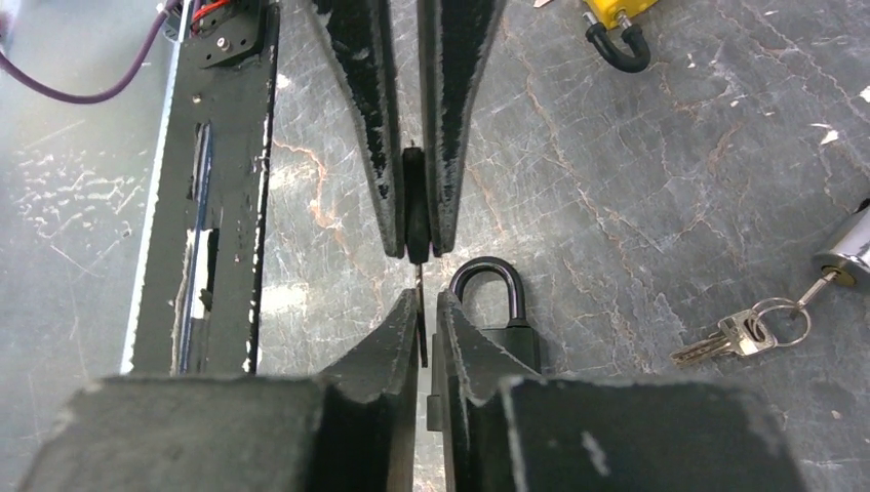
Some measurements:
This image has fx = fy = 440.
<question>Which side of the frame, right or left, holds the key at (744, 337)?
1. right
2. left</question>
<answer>1</answer>
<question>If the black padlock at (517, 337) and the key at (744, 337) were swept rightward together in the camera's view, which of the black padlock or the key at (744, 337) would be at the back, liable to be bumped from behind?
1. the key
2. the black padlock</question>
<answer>2</answer>
